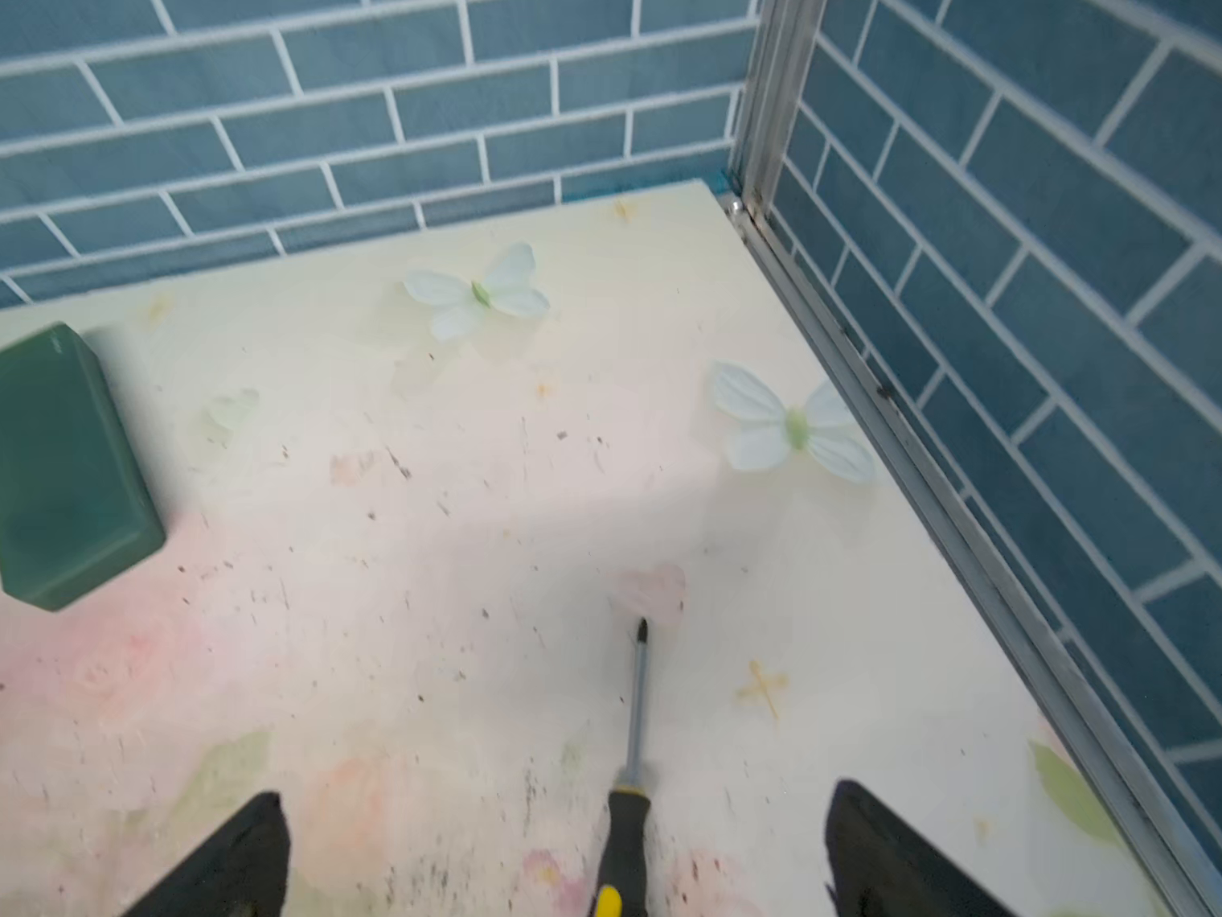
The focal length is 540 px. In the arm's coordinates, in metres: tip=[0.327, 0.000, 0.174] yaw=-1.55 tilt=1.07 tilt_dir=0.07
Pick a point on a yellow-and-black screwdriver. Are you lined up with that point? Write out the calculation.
Yellow-and-black screwdriver: pixel (625, 844)
Going straight down, the gripper lands at: (581, 858)
Gap right in the image ≈ 0.019 m
Gap up in the image ≈ 0.005 m
Image right, in the arm's axes = (cos(yaw), sin(yaw)) = (cos(-1.55), sin(-1.55)) = (0.021, -1.000)
Image up, in the arm's axes = (-sin(yaw), cos(yaw)) = (1.000, 0.021)
Move = gap right × image right + gap up × image up = 0.019 × (0.021, -1.000) + 0.005 × (1.000, 0.021) = (0.005, -0.019) m
Goal = tip + move = (0.327, 0.000) + (0.005, -0.019) = (0.332, -0.019) m
Length of the move = √(0.005² + (-0.019)²) = 0.01965 m
Lined up (within 0.02 m)? 0.01965 < 0.02, so yes
